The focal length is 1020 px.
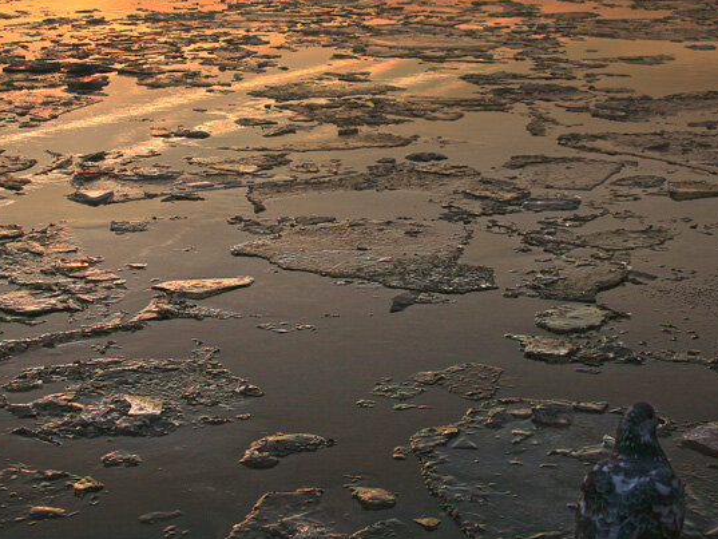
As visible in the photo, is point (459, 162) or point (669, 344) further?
point (459, 162)

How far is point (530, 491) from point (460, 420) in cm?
29

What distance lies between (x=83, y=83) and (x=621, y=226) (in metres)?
3.25

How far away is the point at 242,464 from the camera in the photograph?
2.11 m

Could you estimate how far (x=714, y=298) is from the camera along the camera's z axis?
9.40ft

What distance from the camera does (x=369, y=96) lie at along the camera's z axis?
528 cm

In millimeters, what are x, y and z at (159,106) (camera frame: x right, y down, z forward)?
(-999, -819, 5075)

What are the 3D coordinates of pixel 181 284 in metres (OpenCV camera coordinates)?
(-0.52, 0.04, 2.99)

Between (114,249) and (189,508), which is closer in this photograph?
(189,508)

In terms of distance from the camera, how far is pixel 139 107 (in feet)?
16.6

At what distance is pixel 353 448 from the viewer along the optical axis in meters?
2.16

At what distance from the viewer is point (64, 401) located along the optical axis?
2349 millimetres

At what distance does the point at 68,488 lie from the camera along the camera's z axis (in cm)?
203

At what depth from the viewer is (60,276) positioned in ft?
9.91

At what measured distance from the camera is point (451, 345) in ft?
8.58

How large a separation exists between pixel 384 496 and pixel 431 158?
7.83 feet

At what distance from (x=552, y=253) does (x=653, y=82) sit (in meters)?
2.79

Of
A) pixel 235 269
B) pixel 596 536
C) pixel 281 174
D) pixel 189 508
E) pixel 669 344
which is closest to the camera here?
pixel 596 536

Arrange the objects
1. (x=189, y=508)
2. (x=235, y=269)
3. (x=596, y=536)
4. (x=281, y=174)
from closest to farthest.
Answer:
(x=596, y=536) < (x=189, y=508) < (x=235, y=269) < (x=281, y=174)

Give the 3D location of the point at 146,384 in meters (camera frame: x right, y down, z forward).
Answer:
(-0.50, 0.27, 2.44)

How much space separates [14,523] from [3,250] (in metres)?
1.48

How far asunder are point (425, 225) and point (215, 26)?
14.6 ft

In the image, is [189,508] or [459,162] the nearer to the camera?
[189,508]
